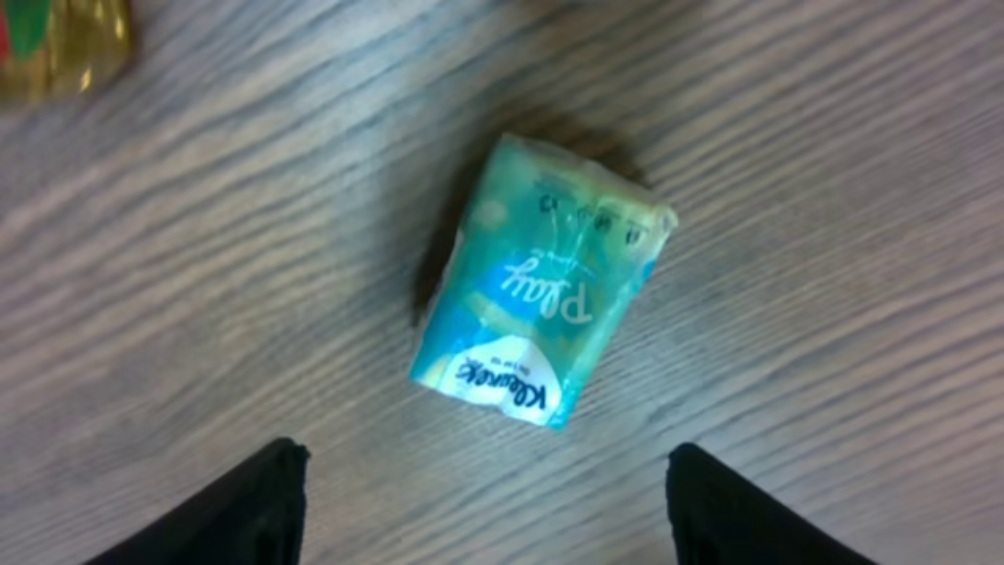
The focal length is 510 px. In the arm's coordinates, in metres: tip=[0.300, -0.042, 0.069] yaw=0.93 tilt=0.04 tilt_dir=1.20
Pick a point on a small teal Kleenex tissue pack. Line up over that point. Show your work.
Small teal Kleenex tissue pack: pixel (542, 298)
Going straight down, the gripper lands at: (490, 336)
Offset right in the picture ≈ 0.014 m
Offset up in the picture ≈ 0.012 m
Picture right, in the arm's axes = (cos(yaw), sin(yaw)) = (cos(0.93), sin(0.93)) = (0.598, 0.802)
Picture up, in the arm's axes = (-sin(yaw), cos(yaw)) = (-0.802, 0.598)
Move = offset right × picture right + offset up × picture up = 0.014 × (0.598, 0.802) + 0.012 × (-0.802, 0.598) = (-0.001, 0.018) m
New position = tip + move = (0.300, -0.042) + (-0.001, 0.018) = (0.299, -0.024) m
Length of the move = √((-0.001)² + 0.018²) = 0.018 m
Lined up already (within 0.02 m)? 0.018 < 0.02, so yes
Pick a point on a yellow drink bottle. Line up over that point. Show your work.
Yellow drink bottle: pixel (63, 38)
Going straight down, the gripper lands at: (490, 336)
Offset right in the picture ≈ -0.110 m
Offset up in the picture ≈ 0.074 m
Picture right, in the arm's axes = (cos(yaw), sin(yaw)) = (cos(0.93), sin(0.93)) = (0.598, 0.802)
Picture up, in the arm's axes = (-sin(yaw), cos(yaw)) = (-0.802, 0.598)
Move = offset right × picture right + offset up × picture up = -0.110 × (0.598, 0.802) + 0.074 × (-0.802, 0.598) = (-0.125, -0.044) m
New position = tip + move = (0.300, -0.042) + (-0.125, -0.044) = (0.175, -0.086) m
Length of the move = √((-0.125)² + (-0.044)²) = 0.133 m
Lined up already (within 0.02 m)? 0.133 ≥ 0.02, so no
